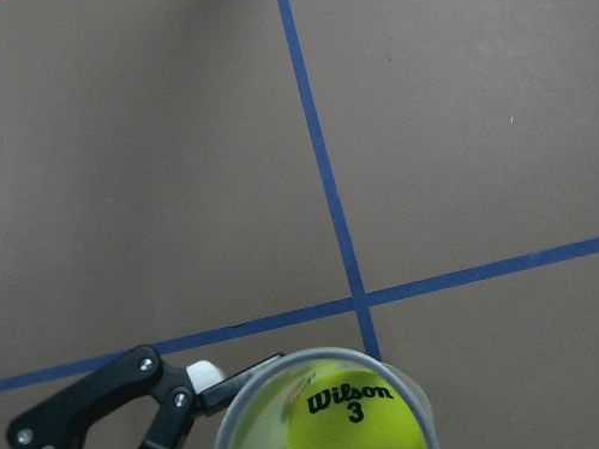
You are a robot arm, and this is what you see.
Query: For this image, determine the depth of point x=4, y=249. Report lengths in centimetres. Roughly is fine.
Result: 49 centimetres
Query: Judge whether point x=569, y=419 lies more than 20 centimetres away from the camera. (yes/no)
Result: yes
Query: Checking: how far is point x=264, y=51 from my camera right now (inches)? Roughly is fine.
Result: 19 inches
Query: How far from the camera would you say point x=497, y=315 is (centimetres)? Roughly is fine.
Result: 38 centimetres
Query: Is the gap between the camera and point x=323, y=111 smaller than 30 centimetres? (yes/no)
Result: no
